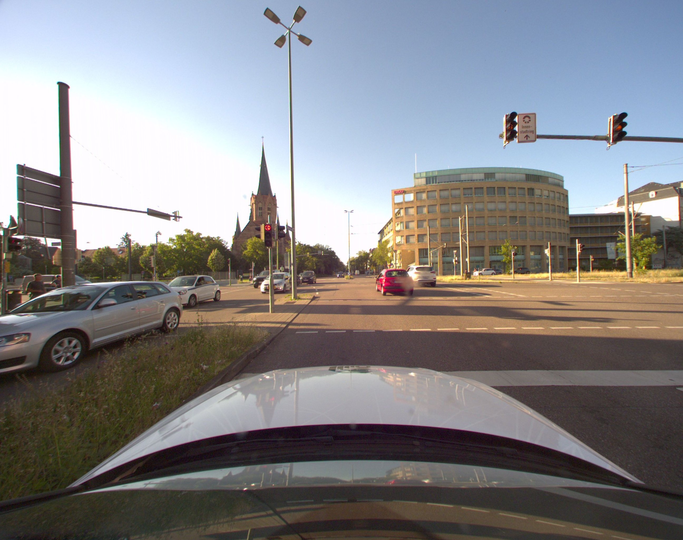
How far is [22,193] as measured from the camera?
1199 cm

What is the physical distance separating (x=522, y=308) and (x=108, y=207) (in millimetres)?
22206

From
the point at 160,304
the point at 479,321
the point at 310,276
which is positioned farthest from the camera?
the point at 310,276

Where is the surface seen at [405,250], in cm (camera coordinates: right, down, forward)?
(1731, -511, 7534)

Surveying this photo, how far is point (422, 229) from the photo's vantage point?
63.3 meters

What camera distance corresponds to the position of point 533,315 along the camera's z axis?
7809 mm

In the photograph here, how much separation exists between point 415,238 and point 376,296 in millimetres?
53238

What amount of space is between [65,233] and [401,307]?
17.3m

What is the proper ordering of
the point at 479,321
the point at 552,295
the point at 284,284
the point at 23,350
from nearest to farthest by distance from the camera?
1. the point at 23,350
2. the point at 479,321
3. the point at 552,295
4. the point at 284,284

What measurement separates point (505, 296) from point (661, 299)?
5.95m

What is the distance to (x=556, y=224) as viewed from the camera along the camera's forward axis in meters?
66.0

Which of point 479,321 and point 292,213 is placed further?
point 292,213

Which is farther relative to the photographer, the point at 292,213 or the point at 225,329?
the point at 292,213

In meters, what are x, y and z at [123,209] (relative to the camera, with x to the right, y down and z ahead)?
(-14.29, -3.73, 16.43)

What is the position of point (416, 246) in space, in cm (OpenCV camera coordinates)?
(1766, -550, 6377)

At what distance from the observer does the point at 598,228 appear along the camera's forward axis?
7549cm

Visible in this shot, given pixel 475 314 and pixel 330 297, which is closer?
pixel 475 314

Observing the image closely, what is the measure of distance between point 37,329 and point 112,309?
1.14 meters

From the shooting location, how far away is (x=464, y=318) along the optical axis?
760 cm

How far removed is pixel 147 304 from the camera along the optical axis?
607 centimetres

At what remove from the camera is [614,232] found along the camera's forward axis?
75.6m

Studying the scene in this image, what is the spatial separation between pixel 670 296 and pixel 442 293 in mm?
10005

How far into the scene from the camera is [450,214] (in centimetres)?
6180
